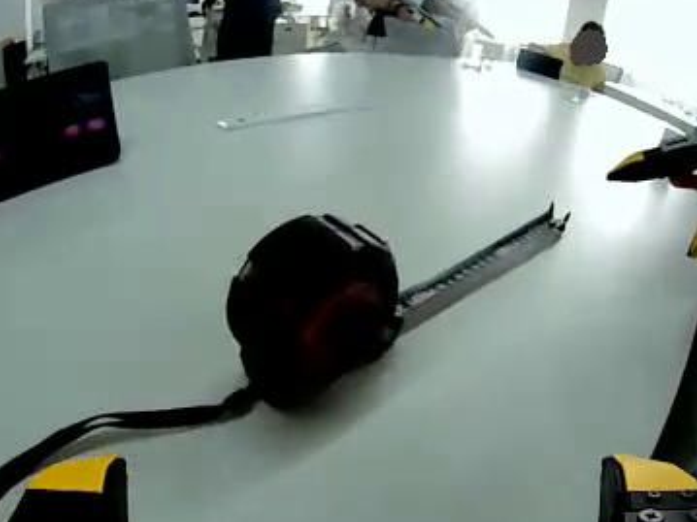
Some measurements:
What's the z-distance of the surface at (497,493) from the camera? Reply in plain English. Its depth is about 6.9 inches.
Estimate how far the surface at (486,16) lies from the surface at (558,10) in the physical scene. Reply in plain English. About 44.9 inches apart.
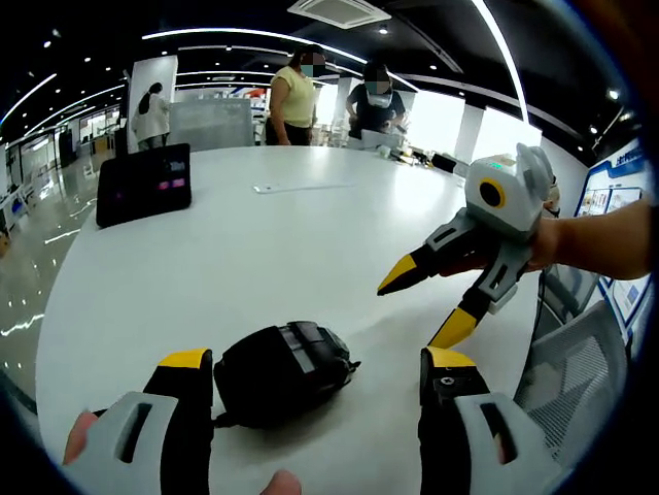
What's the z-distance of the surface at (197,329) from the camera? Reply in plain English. Its depth is about 7.5 inches.
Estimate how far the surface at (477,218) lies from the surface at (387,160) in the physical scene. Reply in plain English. About 47.4 inches apart.
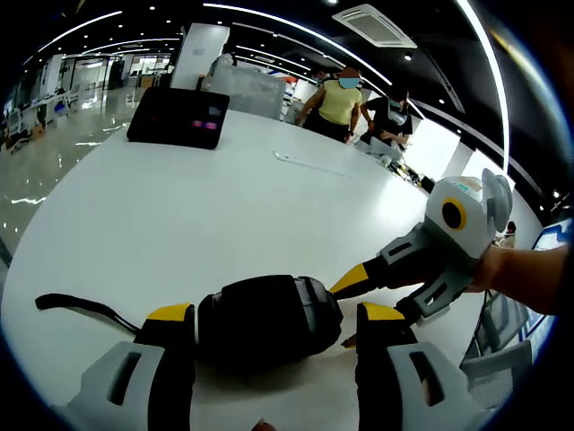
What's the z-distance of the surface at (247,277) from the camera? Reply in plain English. Its depth is about 7.6 inches.
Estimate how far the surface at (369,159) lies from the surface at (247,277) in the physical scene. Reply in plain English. About 48.9 inches apart.
